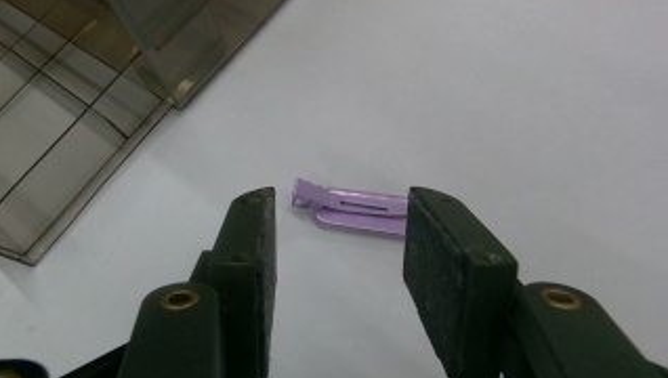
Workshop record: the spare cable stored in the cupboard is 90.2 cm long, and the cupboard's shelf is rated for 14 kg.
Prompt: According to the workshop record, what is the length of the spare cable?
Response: The spare cable is 90.2 cm long.

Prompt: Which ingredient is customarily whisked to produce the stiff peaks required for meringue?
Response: Egg whites

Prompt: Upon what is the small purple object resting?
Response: A plain white surface

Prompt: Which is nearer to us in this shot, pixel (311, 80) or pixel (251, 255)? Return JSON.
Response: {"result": "pixel (251, 255)"}

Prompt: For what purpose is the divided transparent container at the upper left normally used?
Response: Sorting and storing small items

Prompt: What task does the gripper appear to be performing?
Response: Picking up a purple clip

